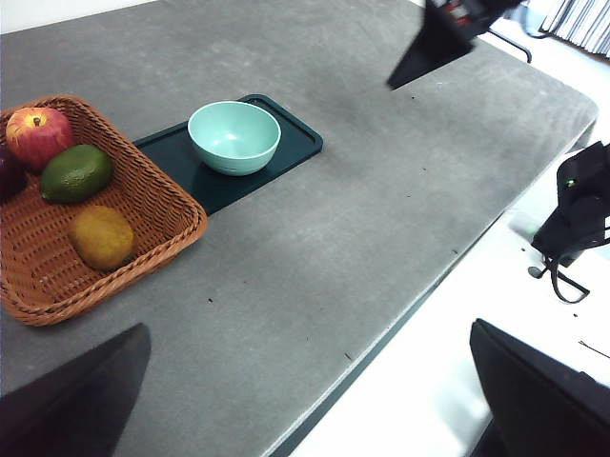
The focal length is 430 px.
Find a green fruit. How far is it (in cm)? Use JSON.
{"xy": [79, 171], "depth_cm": 47.9}
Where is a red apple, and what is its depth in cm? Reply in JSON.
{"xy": [39, 132], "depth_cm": 48.1}
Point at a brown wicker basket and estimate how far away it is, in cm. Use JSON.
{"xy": [48, 283], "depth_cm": 43.8}
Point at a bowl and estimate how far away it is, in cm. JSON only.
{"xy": [235, 135], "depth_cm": 62.7}
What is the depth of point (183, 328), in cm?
44.1
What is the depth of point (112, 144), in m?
0.517
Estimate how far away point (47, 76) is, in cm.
67.0
